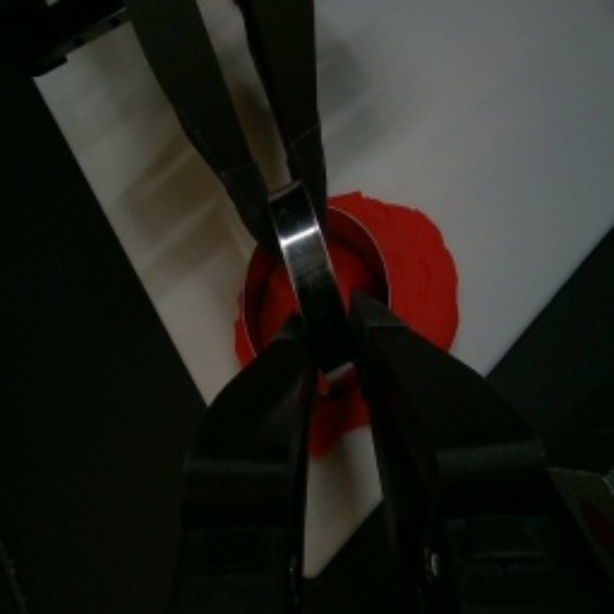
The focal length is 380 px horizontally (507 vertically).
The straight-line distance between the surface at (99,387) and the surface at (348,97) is 15 cm.
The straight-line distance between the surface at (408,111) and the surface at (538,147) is 6 cm.
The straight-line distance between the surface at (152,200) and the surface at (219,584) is 15 cm.
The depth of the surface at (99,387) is 17 cm.
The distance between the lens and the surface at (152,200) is 18 cm.
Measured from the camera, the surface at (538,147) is 16 cm away.
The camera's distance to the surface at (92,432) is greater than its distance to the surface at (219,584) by 10 cm.
